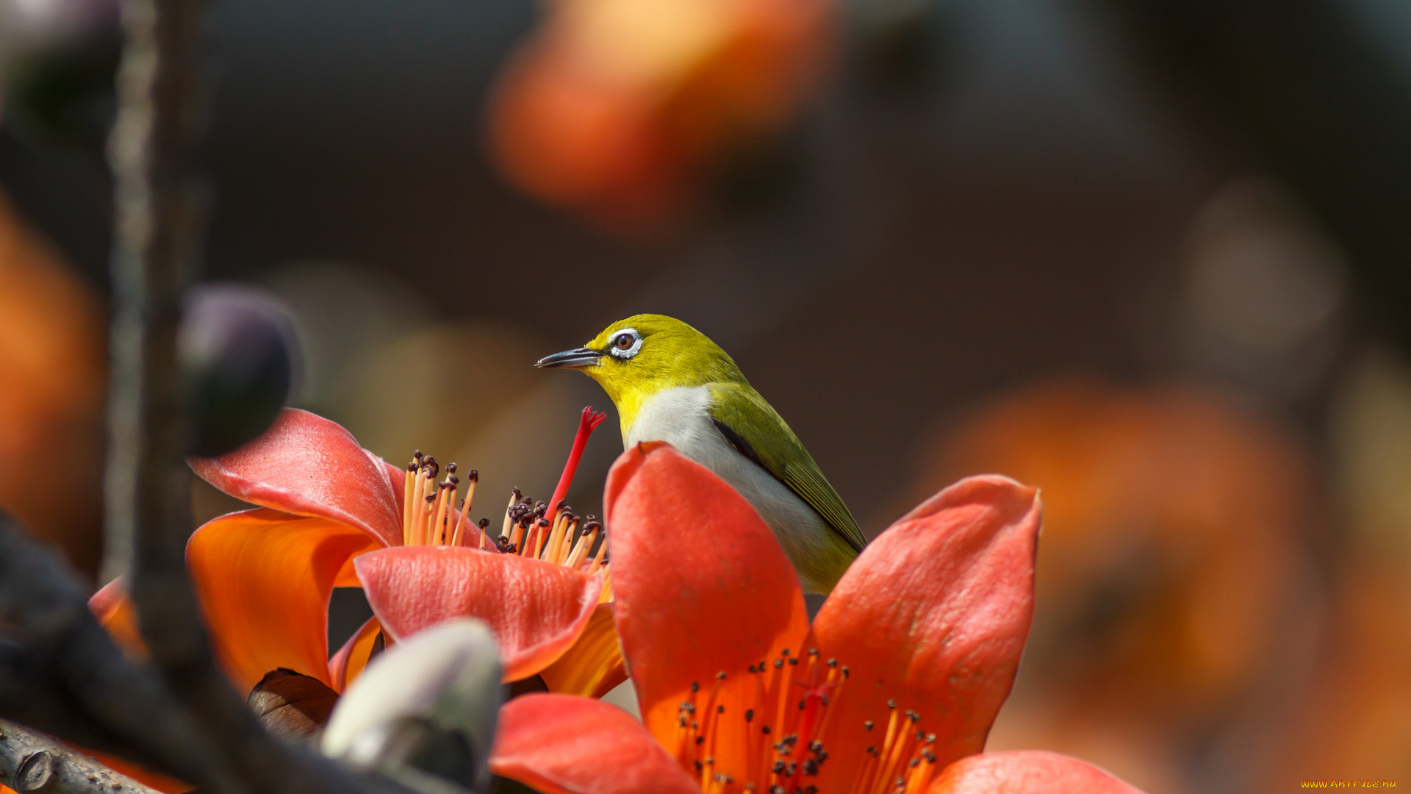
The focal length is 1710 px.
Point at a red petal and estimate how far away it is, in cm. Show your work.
Location: (694, 588)
Opposite edges: (661, 444), (737, 766)
Apparent span = sqrt((737 - 661)^2 + (766 - 444)^2) = 331 px
Real span: about 5.5 cm
Depth = focal length * real span / apparent span = 1710 * 5.5 / 331 = 28.4 cm
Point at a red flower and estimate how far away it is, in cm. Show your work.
Location: (785, 670)
Opposite edges: (503, 709), (1027, 631)
Apparent span = sqrt((1027 - 503)^2 + (709 - 631)^2) = 530 px
Real span: about 9.0 cm
Depth = focal length * real span / apparent span = 1710 * 9.0 / 530 = 29.0 cm
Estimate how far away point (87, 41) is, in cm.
28.7
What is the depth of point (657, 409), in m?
0.448
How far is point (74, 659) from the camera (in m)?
0.202
